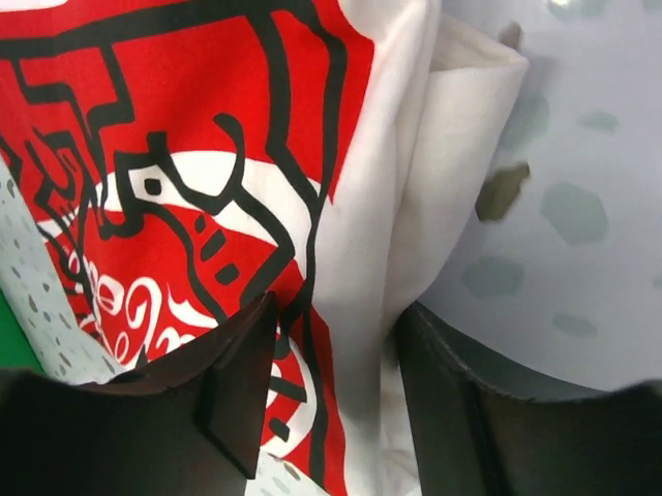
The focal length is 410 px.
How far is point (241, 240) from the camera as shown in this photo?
15.1 centimetres

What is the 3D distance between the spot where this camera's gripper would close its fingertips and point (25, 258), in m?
0.34

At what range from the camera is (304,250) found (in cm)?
13.6

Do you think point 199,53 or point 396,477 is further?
point 396,477

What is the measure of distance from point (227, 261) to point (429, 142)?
9.4 centimetres

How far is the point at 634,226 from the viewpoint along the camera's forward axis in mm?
103

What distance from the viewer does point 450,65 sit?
0.10 m

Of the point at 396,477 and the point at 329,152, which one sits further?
the point at 396,477

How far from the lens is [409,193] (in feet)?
0.35

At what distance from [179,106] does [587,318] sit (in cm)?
14.8

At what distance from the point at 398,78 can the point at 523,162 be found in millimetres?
44

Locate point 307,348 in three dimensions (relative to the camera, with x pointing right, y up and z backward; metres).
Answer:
(-0.011, -0.033, -0.143)

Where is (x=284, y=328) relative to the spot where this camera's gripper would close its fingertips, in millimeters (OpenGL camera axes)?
(-19, -9, -1)

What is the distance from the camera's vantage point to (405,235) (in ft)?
0.37

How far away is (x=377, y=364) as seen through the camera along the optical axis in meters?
0.13

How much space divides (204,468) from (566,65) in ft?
0.38

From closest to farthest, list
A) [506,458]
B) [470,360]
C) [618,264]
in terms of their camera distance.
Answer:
1. [506,458]
2. [470,360]
3. [618,264]

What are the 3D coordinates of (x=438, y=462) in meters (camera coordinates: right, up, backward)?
(0.021, -0.045, -0.087)

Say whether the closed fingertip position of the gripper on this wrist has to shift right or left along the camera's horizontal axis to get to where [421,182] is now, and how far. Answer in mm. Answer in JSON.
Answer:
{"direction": "right", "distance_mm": 23}

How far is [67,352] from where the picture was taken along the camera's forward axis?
16.03 inches

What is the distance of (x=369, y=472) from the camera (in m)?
0.14

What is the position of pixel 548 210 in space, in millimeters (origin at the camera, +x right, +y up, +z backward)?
(58, 12, -112)

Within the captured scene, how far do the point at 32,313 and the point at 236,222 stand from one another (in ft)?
1.28

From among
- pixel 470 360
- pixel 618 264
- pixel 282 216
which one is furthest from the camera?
pixel 282 216

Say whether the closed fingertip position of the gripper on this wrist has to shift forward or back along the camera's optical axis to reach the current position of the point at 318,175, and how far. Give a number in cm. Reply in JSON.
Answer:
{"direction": "back", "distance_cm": 2.7}

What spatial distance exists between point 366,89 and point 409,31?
0.056 ft

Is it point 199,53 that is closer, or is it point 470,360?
point 470,360
